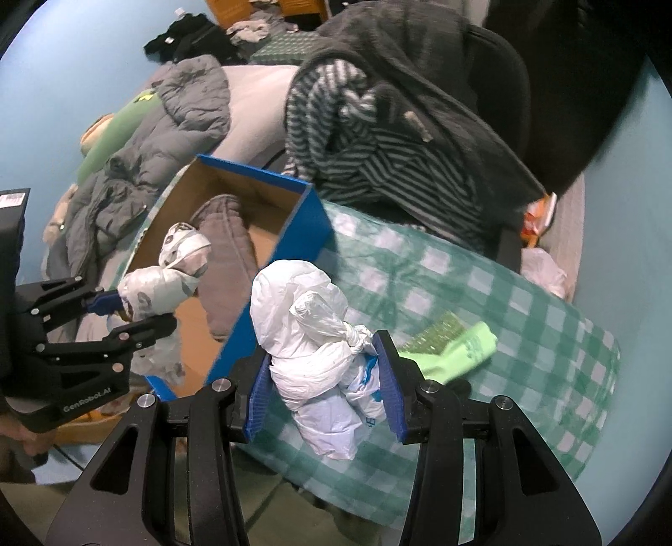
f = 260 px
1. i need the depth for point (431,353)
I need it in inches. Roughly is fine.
Roughly 11 inches.
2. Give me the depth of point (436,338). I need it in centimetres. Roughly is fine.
Roughly 28 centimetres.
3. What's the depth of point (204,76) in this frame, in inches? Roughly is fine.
Roughly 37 inches.
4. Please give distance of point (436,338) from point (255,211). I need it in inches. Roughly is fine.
Roughly 13 inches.
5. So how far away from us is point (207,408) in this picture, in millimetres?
Roughly 62 millimetres.
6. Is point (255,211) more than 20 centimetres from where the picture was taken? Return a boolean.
True
